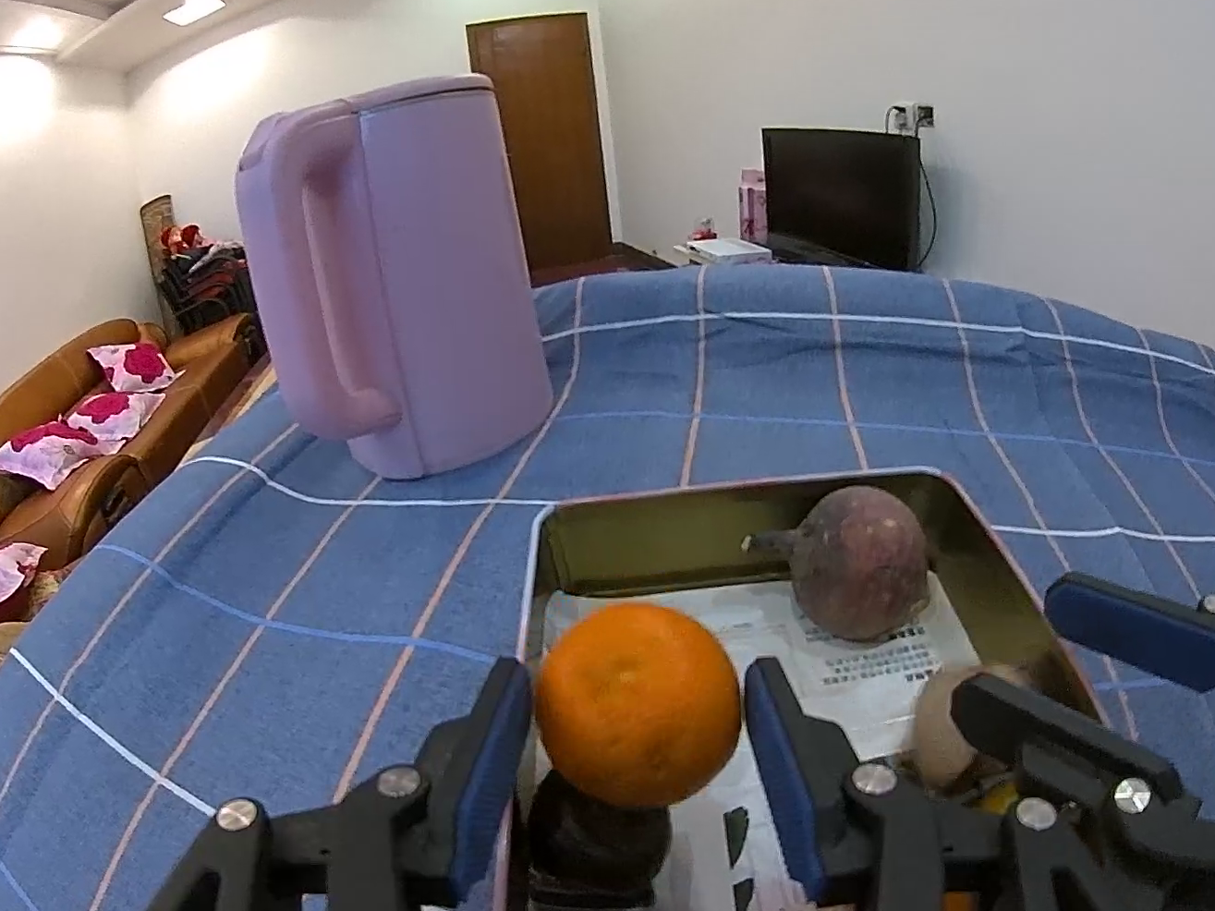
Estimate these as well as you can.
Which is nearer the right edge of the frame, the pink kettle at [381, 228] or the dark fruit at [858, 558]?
the dark fruit

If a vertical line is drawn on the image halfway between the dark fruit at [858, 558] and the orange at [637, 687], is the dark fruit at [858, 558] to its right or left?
right

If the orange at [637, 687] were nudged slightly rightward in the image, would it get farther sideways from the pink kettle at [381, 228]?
yes

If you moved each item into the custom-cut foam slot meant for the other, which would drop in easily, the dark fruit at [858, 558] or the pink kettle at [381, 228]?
the dark fruit

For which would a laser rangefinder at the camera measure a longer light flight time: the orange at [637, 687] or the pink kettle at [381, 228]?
the pink kettle

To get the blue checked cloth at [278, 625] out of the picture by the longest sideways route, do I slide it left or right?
right

